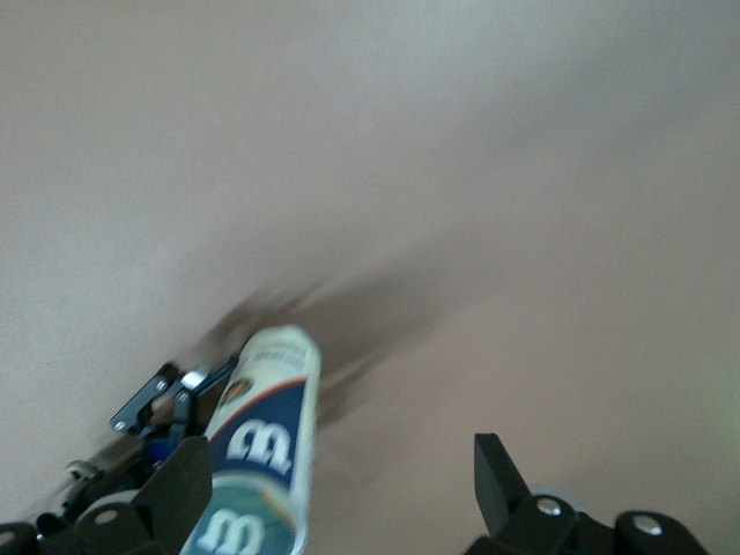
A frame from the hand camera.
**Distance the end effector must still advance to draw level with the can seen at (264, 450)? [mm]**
81 millimetres

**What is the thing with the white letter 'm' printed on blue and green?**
It looks like a printed cylindrical container, such as a can or tube.

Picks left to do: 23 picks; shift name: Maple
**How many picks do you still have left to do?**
23 picks

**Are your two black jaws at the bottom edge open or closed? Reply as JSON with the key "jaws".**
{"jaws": "open"}

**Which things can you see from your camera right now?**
I can see a pale plain surface, a printed cylinder with 'm' logos, some black jointed mechanical parts beside it, and my black gripper jaws.

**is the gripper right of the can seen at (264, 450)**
yes

